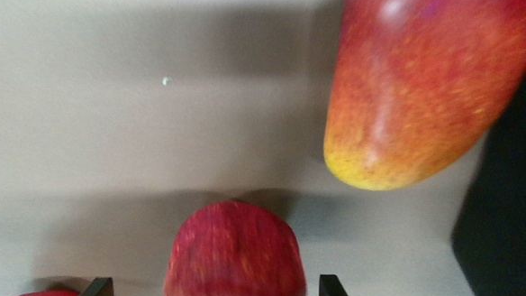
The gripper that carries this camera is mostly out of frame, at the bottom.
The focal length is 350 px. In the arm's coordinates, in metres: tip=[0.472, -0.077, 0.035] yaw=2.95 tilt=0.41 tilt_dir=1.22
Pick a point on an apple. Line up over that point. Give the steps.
Apple: at (234, 285)
Where the gripper would land: (218, 284)
Offset right in the image: about 0.009 m
Offset up in the image: about 0.020 m
Image right, in the arm's axes = (cos(yaw), sin(yaw)) = (cos(2.95), sin(2.95)) = (-0.982, 0.190)
Image up, in the arm's axes = (-sin(yaw), cos(yaw)) = (-0.190, -0.982)
Move = offset right * image right + offset up * image up = 0.009 * (-0.982, 0.190) + 0.020 * (-0.190, -0.982) = (-0.013, -0.018) m
Goal = tip + move = (0.472, -0.077) + (-0.013, -0.018) = (0.459, -0.095) m
Length of the move = sqrt((-0.013)^2 + (-0.018)^2) = 0.022 m
Lined up to begin with (within 0.02 m)? 0.022 >= 0.02, so no
